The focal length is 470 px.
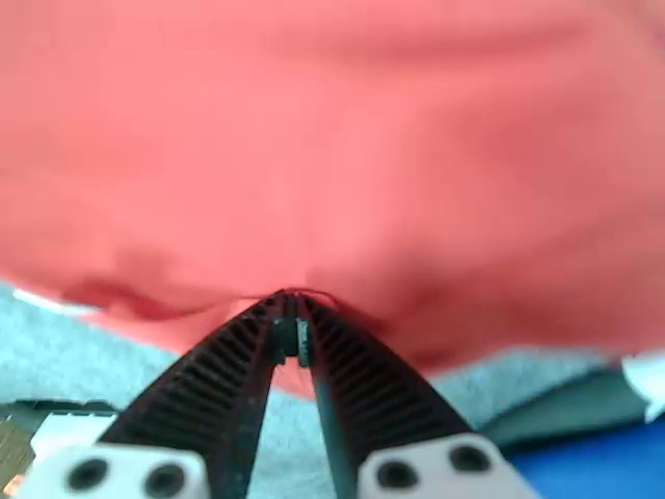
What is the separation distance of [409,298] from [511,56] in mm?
70

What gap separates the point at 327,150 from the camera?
116 mm

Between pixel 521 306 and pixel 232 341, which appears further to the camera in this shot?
pixel 521 306

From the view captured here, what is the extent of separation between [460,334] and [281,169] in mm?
71

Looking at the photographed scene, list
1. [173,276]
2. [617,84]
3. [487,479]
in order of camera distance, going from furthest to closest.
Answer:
[173,276] > [617,84] > [487,479]

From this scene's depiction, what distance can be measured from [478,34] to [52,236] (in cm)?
13.8

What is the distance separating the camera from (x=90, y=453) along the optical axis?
0.075m

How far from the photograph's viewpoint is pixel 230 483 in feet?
0.276

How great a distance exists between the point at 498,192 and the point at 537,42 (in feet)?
0.113

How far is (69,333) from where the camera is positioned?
20.4 cm

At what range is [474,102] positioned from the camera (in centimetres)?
10.1

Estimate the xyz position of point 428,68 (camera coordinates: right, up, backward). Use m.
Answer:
(0.021, 0.037, -0.099)

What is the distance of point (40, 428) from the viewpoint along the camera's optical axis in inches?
10.12

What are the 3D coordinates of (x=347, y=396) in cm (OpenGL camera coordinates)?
(0.4, -3.0, -9.4)

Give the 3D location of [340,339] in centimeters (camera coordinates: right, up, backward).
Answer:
(0.3, -2.3, -11.3)

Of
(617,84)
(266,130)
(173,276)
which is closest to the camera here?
(617,84)

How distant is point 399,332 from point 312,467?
13.5 cm

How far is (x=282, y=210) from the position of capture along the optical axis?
0.130 metres

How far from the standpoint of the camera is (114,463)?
0.074m

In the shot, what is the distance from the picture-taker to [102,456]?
75 mm

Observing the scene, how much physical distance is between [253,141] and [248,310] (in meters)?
0.043

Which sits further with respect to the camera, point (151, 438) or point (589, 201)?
point (589, 201)
